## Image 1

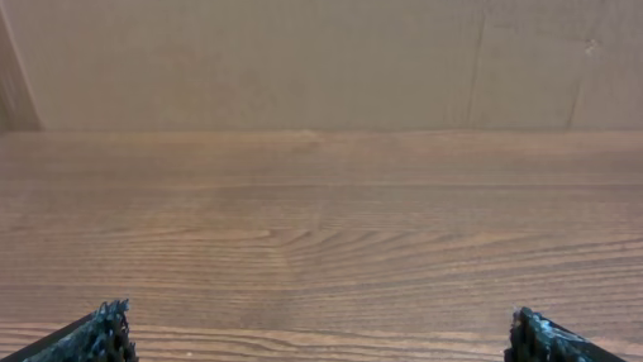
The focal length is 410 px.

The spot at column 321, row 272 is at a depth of 350 millimeters.
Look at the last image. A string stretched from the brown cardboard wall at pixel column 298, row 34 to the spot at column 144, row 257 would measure 353 millimeters.
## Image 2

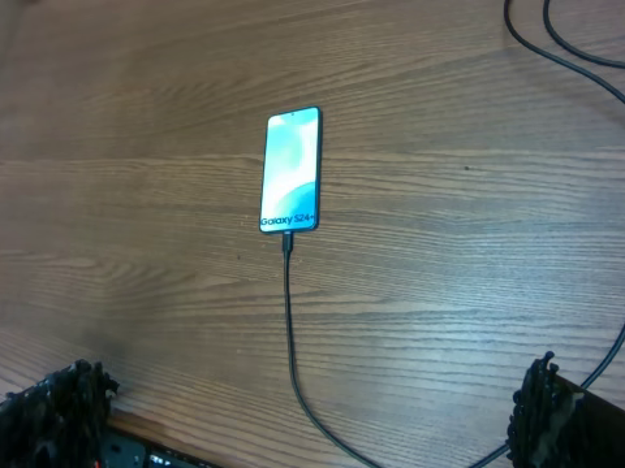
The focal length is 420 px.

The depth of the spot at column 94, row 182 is 675 millimeters.
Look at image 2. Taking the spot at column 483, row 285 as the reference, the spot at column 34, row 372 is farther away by 225 millimeters.
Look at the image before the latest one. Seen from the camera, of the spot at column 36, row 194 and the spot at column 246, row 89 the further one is the spot at column 246, row 89.
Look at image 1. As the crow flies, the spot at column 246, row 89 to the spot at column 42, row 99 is 323 millimeters.
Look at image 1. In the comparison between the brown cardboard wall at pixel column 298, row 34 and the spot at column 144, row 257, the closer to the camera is the spot at column 144, row 257.
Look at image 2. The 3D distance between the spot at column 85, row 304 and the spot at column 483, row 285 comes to 539 millimeters.
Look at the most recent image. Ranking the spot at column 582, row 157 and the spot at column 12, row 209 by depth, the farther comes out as the spot at column 12, row 209.
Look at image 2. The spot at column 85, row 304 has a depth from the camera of 613 millimeters.
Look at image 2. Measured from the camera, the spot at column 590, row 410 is 72 millimeters away.
